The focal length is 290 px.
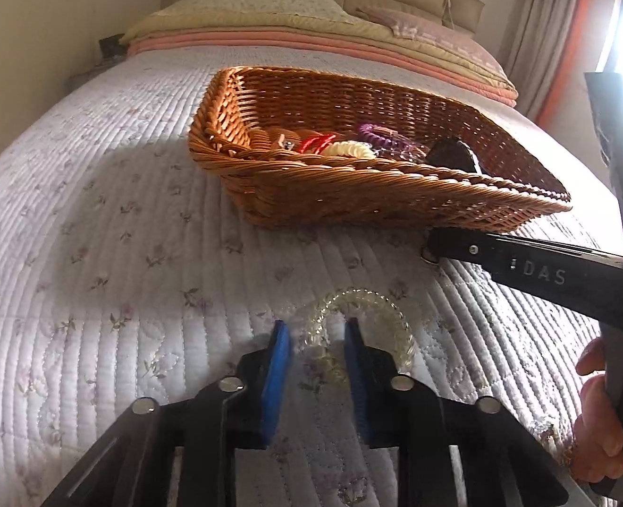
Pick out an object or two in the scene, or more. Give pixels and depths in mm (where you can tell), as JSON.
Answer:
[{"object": "wicker basket", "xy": [366, 172], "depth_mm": 116}, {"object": "clear coil bracelet", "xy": [366, 309]}]

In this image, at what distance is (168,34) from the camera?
26.74 inches

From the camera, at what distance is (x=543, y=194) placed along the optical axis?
15.2 cm

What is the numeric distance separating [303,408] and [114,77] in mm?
683

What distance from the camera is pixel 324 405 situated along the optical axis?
10.7 cm

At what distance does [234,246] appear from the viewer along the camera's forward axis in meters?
0.157

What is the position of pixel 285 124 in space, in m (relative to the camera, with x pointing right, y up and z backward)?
(-0.024, 0.119, -0.251)

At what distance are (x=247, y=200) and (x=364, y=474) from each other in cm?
13.8

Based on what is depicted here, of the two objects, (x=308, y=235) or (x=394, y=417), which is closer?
(x=394, y=417)

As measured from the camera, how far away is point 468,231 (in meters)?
0.148

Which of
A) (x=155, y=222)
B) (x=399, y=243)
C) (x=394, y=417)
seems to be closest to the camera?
(x=394, y=417)

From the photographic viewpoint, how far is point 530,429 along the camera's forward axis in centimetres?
10.0

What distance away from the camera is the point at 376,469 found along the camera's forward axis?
9.0 cm

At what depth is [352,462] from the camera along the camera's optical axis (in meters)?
0.092

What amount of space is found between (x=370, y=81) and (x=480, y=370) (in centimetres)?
26.1

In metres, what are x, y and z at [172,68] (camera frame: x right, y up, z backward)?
(-0.292, 0.385, -0.464)

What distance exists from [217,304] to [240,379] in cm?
5.5

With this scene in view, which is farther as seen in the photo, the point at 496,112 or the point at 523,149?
the point at 496,112
